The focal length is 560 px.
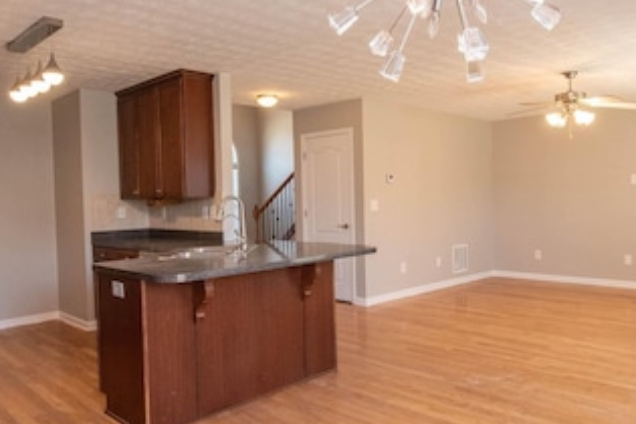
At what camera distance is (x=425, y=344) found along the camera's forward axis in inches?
186

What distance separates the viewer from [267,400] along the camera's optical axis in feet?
11.6

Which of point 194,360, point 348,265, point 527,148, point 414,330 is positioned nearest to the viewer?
point 194,360

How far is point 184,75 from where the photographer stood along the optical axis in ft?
16.1

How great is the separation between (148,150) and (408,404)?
3.40 metres

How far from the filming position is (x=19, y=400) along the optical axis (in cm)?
362

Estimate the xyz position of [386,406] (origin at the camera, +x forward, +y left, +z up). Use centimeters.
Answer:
(338, -42, -117)

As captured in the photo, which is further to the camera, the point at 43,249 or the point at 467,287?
the point at 467,287

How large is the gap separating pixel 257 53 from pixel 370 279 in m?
3.07

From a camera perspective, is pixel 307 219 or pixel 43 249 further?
pixel 307 219

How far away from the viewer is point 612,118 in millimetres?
7297

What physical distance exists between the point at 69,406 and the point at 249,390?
1.12 m

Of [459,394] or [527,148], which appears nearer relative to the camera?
[459,394]

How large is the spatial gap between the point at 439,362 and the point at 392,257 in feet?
8.41

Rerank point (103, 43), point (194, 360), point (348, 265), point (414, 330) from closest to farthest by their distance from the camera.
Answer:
point (194, 360) < point (103, 43) < point (414, 330) < point (348, 265)

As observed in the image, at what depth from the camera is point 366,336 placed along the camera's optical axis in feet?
16.6

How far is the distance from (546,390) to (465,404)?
61 centimetres

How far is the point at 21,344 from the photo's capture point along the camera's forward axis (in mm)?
5029

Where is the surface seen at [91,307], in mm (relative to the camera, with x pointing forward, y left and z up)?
(5543, 2228, -948)

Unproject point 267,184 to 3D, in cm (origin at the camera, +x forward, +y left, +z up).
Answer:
(938, 84, 45)

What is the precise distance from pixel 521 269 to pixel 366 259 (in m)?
3.08

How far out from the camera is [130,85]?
542 centimetres

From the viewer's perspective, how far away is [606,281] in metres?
7.42
